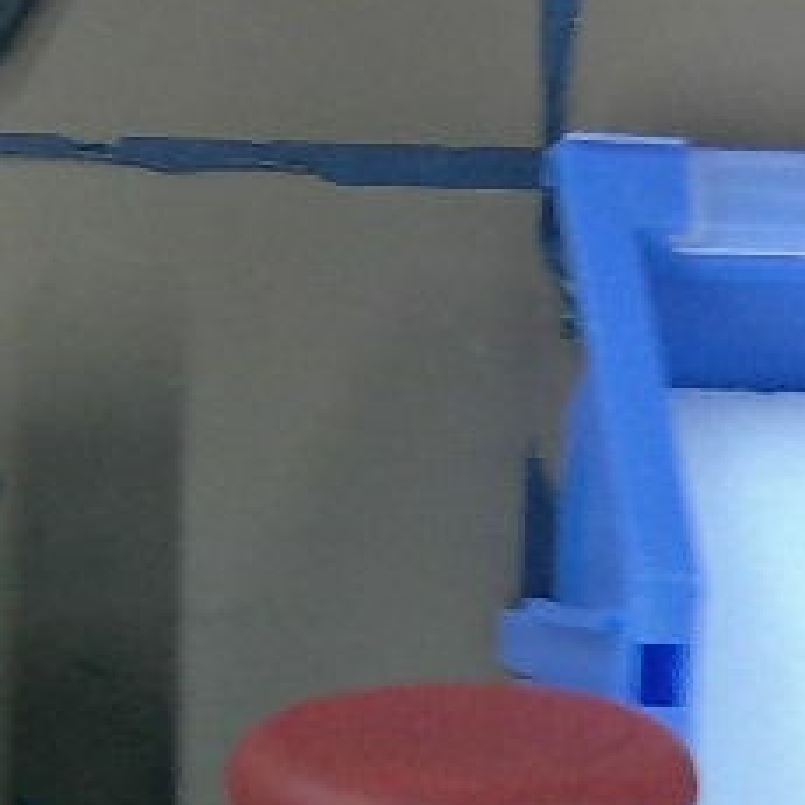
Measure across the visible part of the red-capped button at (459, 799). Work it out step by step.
True size ≈ 4.0 cm
Endpoints: (232, 799), (691, 799)
Size in the image = 691 - 232 = 459 px
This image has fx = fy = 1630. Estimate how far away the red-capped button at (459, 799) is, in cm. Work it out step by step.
Depth = focal length × true size / size in the image = 1630 × 4.0 / 459 = 14.2 cm
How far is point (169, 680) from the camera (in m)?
0.397
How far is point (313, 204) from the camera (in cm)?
39.3
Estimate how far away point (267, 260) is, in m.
0.394
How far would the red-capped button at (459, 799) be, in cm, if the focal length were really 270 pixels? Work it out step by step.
Depth = focal length × true size / size in the image = 270 × 4.0 / 459 = 2.4 cm
